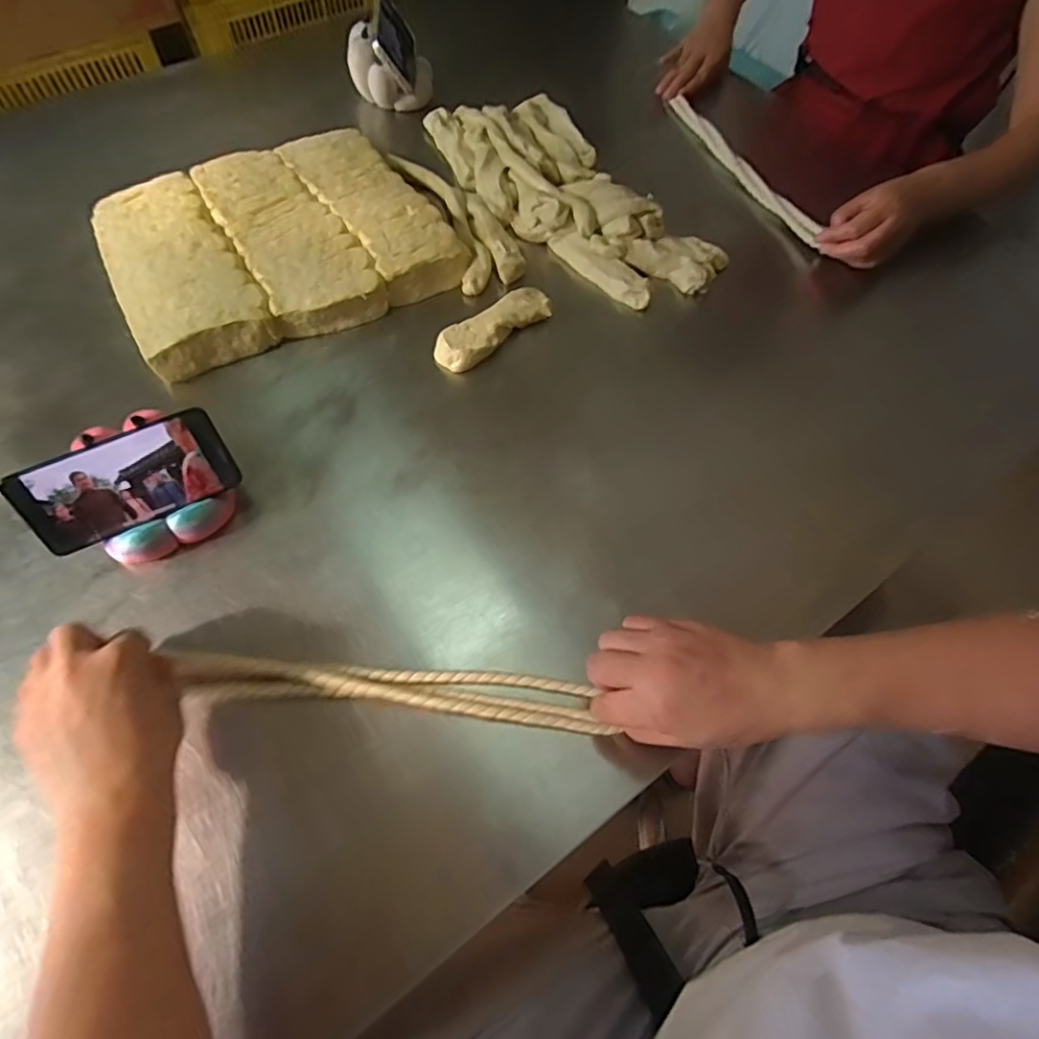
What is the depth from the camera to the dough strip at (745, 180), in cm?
77.4
